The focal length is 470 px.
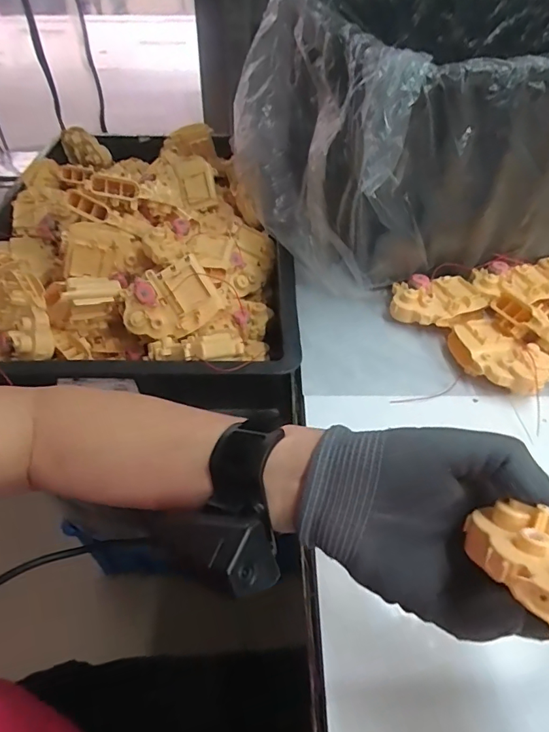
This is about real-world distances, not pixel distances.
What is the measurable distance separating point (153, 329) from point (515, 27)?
2.370ft

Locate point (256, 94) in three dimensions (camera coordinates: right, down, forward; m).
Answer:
(-0.022, -0.326, 0.564)

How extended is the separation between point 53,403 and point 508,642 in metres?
0.336

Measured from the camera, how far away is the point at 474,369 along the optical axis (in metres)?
0.445

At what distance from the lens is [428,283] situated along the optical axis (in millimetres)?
509

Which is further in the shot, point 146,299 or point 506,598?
point 146,299

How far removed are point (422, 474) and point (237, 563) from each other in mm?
96

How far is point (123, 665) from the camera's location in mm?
466

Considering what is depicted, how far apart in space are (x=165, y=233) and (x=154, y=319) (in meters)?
0.102

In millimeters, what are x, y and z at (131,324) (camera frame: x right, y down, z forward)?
(-144, -42, 472)

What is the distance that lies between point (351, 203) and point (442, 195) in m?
0.098

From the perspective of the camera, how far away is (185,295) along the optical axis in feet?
1.546

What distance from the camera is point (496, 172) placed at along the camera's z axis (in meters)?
0.438

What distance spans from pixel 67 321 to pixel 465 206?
0.417 metres

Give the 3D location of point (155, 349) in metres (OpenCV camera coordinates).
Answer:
(-0.119, -0.017, 0.469)

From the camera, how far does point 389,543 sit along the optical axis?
0.752 ft

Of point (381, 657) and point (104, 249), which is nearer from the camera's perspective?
point (381, 657)

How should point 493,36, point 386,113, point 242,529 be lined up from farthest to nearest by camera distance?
point 493,36 > point 386,113 > point 242,529

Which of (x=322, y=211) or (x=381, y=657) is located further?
(x=322, y=211)

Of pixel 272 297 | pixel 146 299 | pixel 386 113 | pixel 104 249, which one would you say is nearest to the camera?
pixel 386 113

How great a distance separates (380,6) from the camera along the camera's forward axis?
2.153 ft

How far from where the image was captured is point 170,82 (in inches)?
91.11

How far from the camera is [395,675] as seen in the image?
0.958 ft
